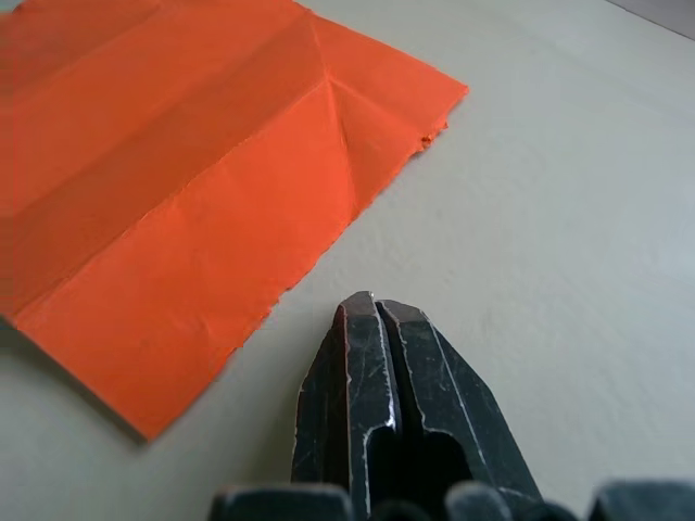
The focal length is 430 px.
Prompt: Let me know the depth of the spot at <363, 138>. Answer in centimetres. Leave out the unit.
Response: 12.8

Prompt: In this picture, how far from the camera is the spot at <533, 180> (centimetres)? Leave out the unit.
Response: 13.7

Prompt: Work out which of the spot at <471, 296> and the spot at <200, 63> is closer to the camera.
Response: spot at <471, 296>

Prompt: Say the depth of the spot at <384, 193>. Answer in centimetres. Leave out the unit.
Response: 13.3

Prompt: Estimate the distance from the camera to the spot at <124, 123>. Answer in centimetres. Leave out the unit.
Response: 12.8

Prompt: Depth estimate for the spot at <520, 326>, please. Answer in centimetres. Leave out the unit.
Response: 11.1

